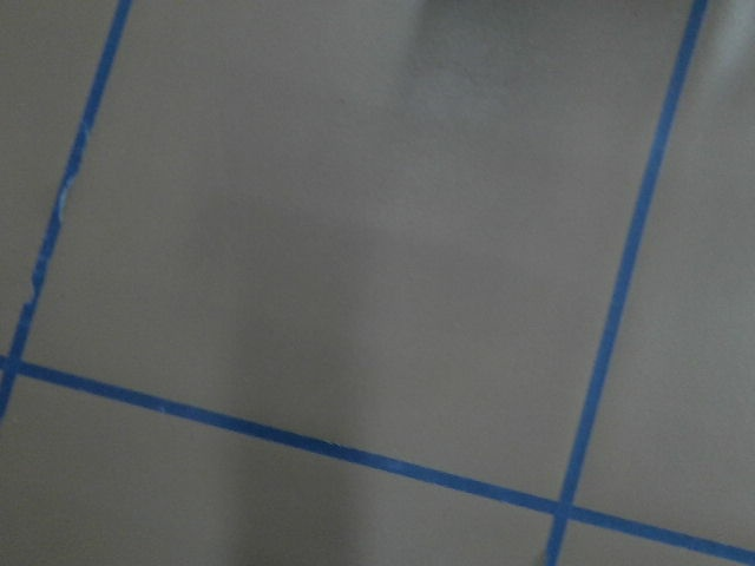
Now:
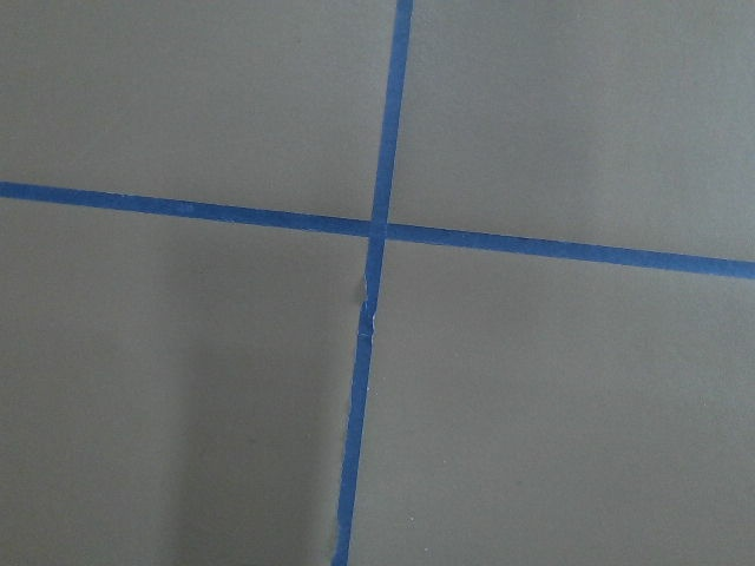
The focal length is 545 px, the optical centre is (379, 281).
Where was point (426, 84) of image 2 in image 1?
[622, 387]
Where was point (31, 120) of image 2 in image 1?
[267, 366]
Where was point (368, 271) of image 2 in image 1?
[550, 546]
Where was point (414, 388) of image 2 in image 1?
out of view
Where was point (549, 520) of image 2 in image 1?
out of view
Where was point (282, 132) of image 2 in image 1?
[491, 411]
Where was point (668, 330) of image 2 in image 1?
out of view
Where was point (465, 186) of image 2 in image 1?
[644, 482]
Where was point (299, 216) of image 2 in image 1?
[495, 487]
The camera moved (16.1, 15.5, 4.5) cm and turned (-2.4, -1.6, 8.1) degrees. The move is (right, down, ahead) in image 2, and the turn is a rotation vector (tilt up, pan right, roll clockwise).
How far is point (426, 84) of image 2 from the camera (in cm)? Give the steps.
In image 1: (622, 387)
Lens distortion: small
With the camera's turn undone = (622, 387) rotated by (2.4, 1.6, -8.1) degrees = (650, 328)
Disparity in y = 328 - 84 = 244 px
Pixels from centre = 328 - 281 = 47 px
Depth = (focal length × move down - pixels from centre × move ahead) / disparity = (545 × 15.5 - 47 × 4.5) / 244 = (8447.5 - 211.5) / 244 = 8236 / 244 = 33.8 cm
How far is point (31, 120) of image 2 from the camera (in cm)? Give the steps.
In image 1: (267, 366)
Lens distortion: small
With the camera's turn undone = (267, 366) rotated by (2.4, 1.6, -8.1) degrees = (295, 356)
Disparity in x = 295 - 31 = 264 px
Pixels from centre = 295 - 379 = -84 px
Depth = (focal length × move right - pixels from centre × move ahead) / disparity = (545 × 16.1 - (-84) × 4.5) / 264 = (8774.5 - (-378)) / 264 = 9152.5 / 264 = 34.7 cm
